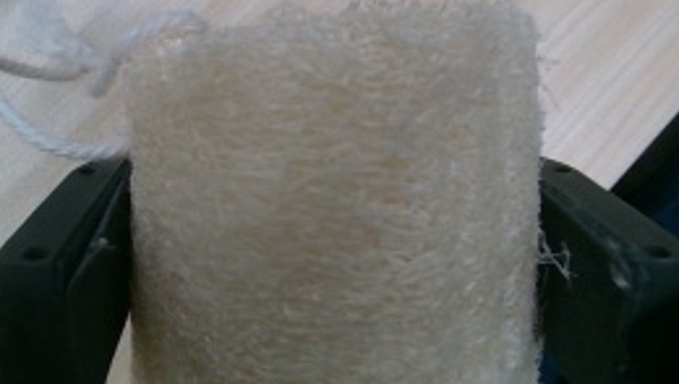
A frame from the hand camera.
From the lens, the beige loofah roll near (338, 272) is about 0.067 m away.
The Euclidean distance from point (312, 288) to the beige loofah roll near (338, 272) measures 0.004 m.
Measured from the camera, the farther of point (348, 361) and point (573, 6) is point (573, 6).
